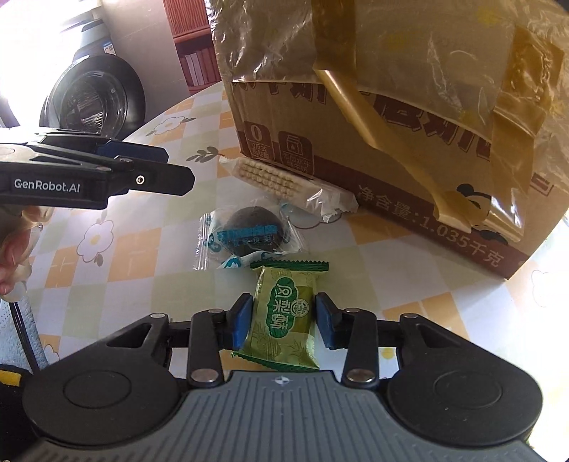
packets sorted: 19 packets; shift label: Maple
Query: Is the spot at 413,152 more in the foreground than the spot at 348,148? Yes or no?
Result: Yes.
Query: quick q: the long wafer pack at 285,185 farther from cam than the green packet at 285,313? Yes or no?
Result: Yes.
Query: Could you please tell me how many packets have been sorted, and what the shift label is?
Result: 19 packets; Maple
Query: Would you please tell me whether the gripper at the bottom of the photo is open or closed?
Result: Partly open, around a green packet
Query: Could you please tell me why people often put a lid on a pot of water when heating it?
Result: A lid keeps the heat in, so the water boils sooner.
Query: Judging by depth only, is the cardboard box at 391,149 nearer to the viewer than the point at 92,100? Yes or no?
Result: Yes.
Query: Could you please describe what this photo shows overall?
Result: A black two-fingered gripper is positioned at a small green packet on a table with a checked, flowery pattern. Two other wrapped items lie beyond it, next to a large brown box lined with yellowish plastic. Another black gripper reaches in from the left, near what looks like a person's hand.
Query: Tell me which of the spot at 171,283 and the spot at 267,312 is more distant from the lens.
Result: The spot at 171,283.
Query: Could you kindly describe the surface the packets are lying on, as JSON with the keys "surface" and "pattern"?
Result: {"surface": "table", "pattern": "pale and orange checks with flowers"}
